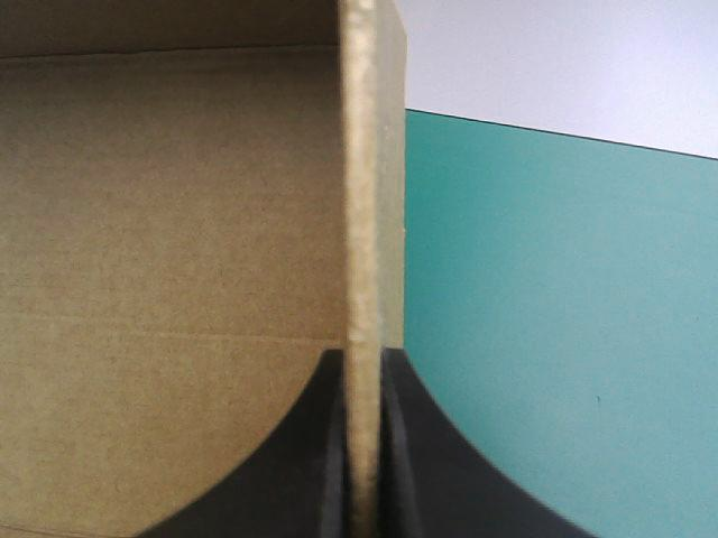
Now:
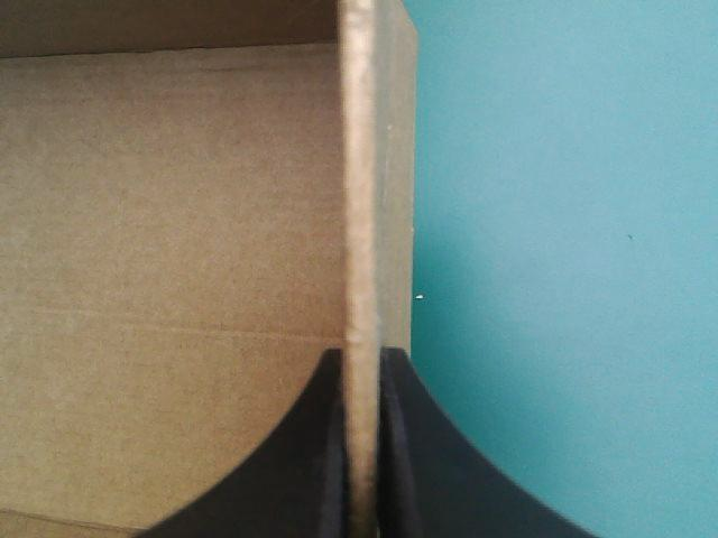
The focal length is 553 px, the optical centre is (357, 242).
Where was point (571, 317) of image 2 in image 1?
[542, 443]
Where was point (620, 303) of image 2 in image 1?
[580, 438]
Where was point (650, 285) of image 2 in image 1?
[604, 428]
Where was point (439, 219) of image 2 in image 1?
[453, 350]
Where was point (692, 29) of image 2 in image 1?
[654, 248]
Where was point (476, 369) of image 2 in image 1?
hidden
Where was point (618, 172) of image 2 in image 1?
[590, 339]
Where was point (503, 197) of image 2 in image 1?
[503, 342]
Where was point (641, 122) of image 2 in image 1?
[610, 306]
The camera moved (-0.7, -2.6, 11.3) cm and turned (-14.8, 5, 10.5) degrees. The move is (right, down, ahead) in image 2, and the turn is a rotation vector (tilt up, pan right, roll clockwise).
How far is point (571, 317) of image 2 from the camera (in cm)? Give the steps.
Match in image 1: (542, 443)
Lens distortion: small
Corrected for the turn = (542, 443) rotated by (14.8, -5, -10.5) degrees = (500, 260)
Shift in x = 500 - 571 = -71 px
Pixels from centre = 500 - 357 = 143 px
Depth = (focal length * move right - pixels from centre * move ahead) / shift = (553 * (-0.7) - 143 * 11.3) / (-71) = (-387.1 - 1615.9) / (-71) = -2003 / (-71) = 28.2 cm
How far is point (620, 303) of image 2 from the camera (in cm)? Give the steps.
Match in image 1: (580, 438)
Lens distortion: small
Corrected for the turn = (580, 438) rotated by (14.8, -5, -10.5) degrees = (534, 249)
Shift in x = 534 - 620 = -86 px
Pixels from centre = 534 - 357 = 177 px
Depth = (focal length * move right - pixels from centre * move ahead) / shift = (553 * (-0.7) - 177 * 11.3) / (-86) = (-387.1 - 2000.1) / (-86) = -2387.2 / (-86) = 27.8 cm
